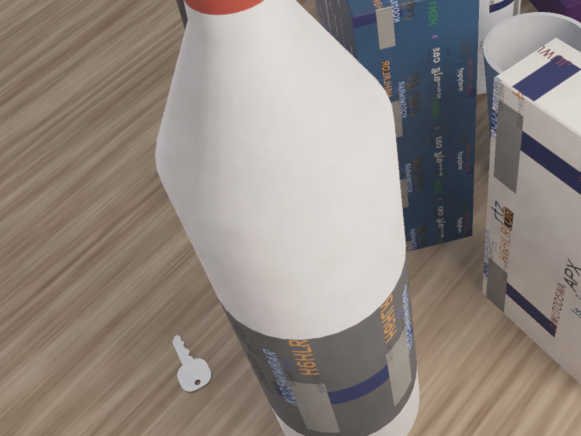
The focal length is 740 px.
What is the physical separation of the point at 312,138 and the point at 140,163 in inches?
15.48

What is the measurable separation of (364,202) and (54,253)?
1.219ft

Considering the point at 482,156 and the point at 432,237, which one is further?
the point at 482,156

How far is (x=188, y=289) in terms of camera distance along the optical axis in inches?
20.37

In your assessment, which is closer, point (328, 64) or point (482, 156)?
point (328, 64)

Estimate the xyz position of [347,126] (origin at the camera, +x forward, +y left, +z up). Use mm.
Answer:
(238, -18, 30)

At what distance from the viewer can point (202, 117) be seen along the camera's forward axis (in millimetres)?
232

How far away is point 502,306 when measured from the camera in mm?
458

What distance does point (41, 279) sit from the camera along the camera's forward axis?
0.546 metres

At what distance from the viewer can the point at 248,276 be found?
0.881 feet

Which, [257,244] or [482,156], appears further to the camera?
[482,156]

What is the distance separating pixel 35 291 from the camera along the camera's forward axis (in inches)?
21.29

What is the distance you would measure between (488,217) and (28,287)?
13.19 inches

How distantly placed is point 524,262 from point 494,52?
146mm

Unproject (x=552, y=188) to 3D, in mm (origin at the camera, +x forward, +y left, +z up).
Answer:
(337, -122, 14)

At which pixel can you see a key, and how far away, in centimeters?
(191, 369), 47.5 centimeters

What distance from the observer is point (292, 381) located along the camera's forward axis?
33.8 cm

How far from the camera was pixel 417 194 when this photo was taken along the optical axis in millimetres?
456
